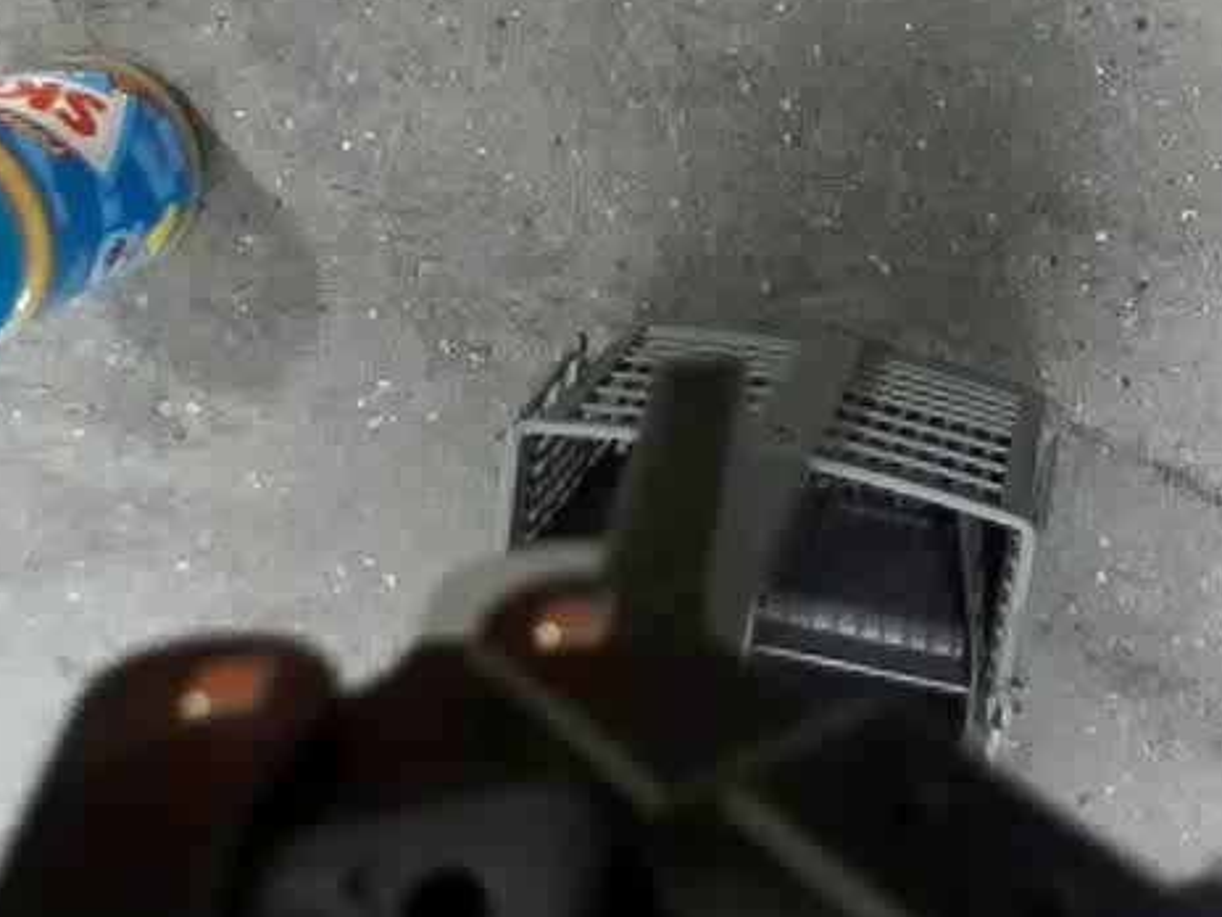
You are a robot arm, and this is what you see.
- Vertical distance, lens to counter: 0.612 m
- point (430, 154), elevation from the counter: 0.000 m
